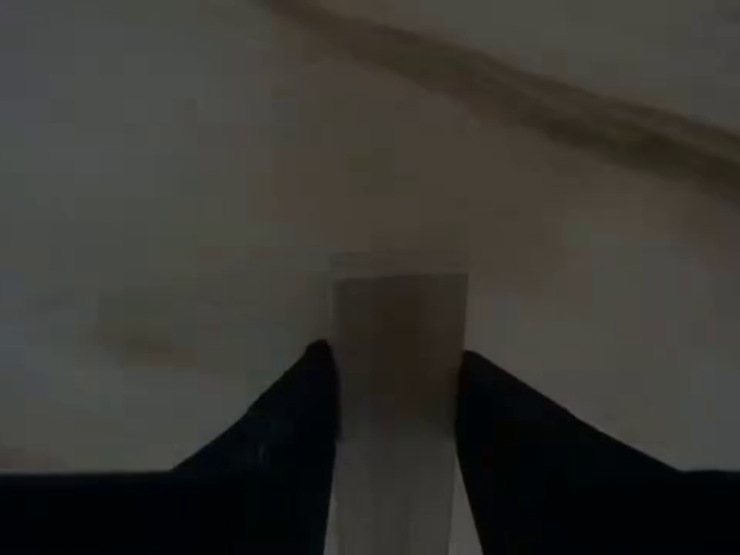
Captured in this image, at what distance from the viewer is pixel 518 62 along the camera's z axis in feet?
0.346

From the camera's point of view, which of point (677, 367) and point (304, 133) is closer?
point (304, 133)

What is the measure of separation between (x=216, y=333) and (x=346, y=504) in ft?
0.187

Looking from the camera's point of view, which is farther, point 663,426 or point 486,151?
point 663,426

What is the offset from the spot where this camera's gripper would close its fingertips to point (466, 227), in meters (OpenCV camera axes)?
(0.016, -0.031, 0.007)

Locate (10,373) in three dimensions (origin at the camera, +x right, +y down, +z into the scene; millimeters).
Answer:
(-92, 25, 122)

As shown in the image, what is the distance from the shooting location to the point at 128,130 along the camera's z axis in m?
0.105

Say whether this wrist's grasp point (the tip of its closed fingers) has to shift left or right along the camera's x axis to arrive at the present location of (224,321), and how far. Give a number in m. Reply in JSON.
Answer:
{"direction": "left", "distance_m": 0.042}

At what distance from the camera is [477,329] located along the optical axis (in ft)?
0.412

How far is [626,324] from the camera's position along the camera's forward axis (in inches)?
5.03

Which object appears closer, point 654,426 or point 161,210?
point 161,210

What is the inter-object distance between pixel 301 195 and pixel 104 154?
4.4 cm

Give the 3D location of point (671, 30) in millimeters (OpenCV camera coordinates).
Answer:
(62, -51, 105)

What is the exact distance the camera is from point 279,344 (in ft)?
0.407

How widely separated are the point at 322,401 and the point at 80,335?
0.248 ft

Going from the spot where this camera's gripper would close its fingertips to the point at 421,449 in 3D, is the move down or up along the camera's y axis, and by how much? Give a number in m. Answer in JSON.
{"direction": "down", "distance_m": 0.025}

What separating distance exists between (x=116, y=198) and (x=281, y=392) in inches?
2.48

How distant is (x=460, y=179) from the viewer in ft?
0.370

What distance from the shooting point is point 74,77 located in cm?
10.1

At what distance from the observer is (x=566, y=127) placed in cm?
11.1

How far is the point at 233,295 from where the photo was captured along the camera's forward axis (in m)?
0.119

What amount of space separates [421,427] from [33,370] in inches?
3.93

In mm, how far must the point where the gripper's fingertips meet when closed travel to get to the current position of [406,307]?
15

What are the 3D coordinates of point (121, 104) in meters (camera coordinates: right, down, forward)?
(-0.053, -0.037, 0.103)
